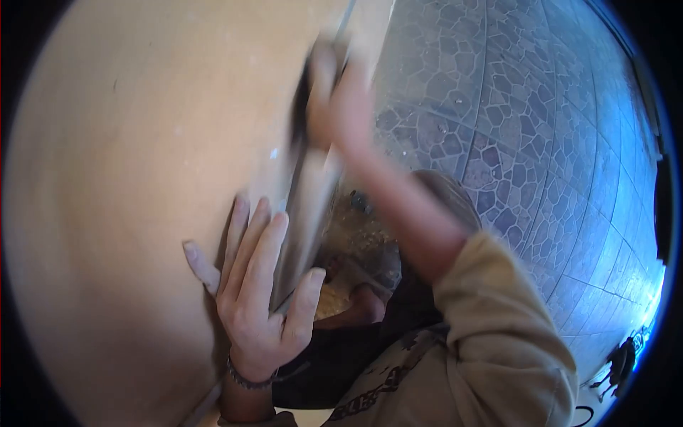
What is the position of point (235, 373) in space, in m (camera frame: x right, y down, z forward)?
(-0.101, 0.163, 0.155)

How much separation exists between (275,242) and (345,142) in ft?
0.385

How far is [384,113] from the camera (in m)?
0.514

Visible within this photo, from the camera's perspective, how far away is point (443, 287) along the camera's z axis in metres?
0.217

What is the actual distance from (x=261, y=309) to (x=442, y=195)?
1.134ft

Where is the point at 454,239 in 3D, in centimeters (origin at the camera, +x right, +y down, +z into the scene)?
(13.1, 3.3, 21.7)

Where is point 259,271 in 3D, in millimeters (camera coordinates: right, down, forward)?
(-51, 41, 135)

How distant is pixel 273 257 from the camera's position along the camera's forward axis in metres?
0.141

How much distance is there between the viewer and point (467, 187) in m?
0.497

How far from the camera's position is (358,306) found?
0.537 meters

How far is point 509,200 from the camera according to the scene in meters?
0.474

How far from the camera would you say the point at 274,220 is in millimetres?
150

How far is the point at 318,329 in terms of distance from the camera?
0.357 meters

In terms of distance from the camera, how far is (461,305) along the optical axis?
6.95 inches

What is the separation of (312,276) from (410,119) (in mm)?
490

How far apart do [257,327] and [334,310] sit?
57.9 cm

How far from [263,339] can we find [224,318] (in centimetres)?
3.4
